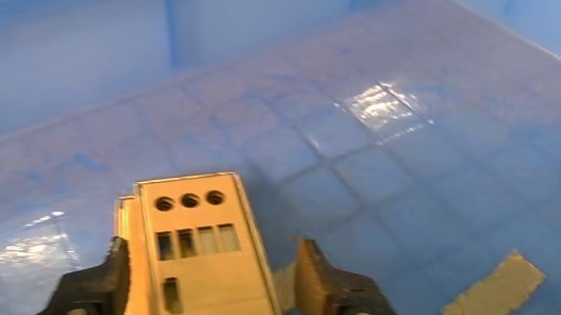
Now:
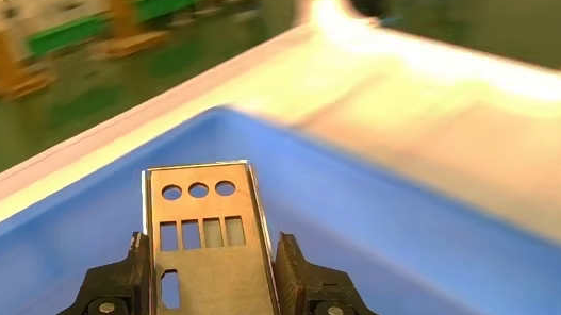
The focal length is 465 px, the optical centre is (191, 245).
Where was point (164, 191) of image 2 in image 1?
moved
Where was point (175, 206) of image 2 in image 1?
moved
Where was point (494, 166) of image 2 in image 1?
out of view
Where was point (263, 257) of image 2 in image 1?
moved
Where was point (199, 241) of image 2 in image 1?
moved
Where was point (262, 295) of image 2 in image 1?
moved
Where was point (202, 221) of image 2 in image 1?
moved
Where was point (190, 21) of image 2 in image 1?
out of view
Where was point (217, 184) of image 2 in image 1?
moved
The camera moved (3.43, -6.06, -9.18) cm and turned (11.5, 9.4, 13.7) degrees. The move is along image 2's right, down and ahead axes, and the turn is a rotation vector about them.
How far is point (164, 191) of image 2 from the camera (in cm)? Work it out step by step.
Same point in image 1: it moved, so can't triangulate
Depth ≈ 18.5 cm
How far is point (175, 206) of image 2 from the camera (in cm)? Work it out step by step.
Same point in image 1: it moved, so can't triangulate
Depth ≈ 17.8 cm
